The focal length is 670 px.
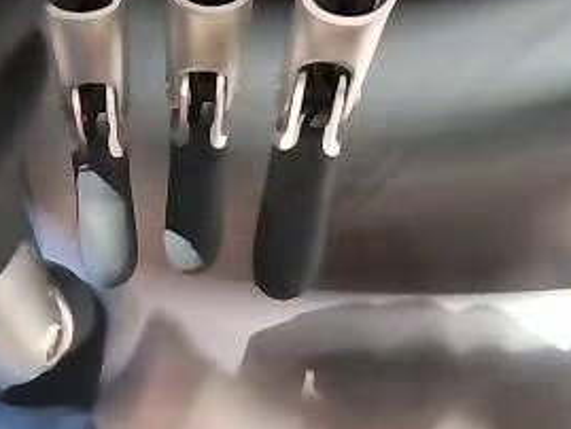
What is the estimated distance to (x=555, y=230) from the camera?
0.622ft

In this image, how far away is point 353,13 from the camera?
0.116 m

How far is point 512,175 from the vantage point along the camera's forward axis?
0.614ft

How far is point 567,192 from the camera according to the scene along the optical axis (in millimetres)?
187

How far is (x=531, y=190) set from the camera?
0.187 meters

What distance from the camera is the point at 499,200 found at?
0.189 meters

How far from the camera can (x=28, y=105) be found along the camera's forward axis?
0.248ft

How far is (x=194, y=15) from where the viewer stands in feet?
0.404

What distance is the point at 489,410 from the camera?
0.620ft

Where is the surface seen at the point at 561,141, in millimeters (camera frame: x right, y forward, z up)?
(63, 184, 16)
